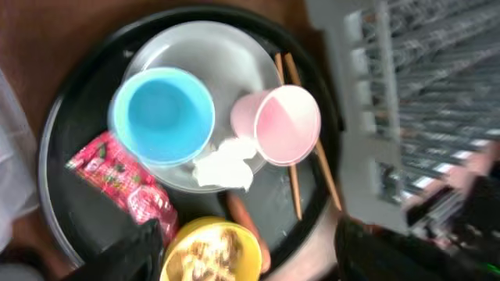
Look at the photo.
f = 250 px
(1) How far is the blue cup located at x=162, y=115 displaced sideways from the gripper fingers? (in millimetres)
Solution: left by 88
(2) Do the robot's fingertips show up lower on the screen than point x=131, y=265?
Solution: no
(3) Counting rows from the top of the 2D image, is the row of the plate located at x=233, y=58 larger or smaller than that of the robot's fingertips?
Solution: smaller
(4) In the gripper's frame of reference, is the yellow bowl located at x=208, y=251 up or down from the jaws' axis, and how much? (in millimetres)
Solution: down by 186
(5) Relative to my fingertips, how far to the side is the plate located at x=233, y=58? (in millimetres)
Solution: left by 19
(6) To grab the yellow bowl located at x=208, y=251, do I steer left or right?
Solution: left
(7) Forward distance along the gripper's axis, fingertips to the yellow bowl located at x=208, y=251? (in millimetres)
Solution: 148
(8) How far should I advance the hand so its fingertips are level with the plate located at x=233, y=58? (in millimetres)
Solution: 241
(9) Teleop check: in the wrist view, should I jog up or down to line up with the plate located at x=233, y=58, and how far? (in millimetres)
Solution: up by 28
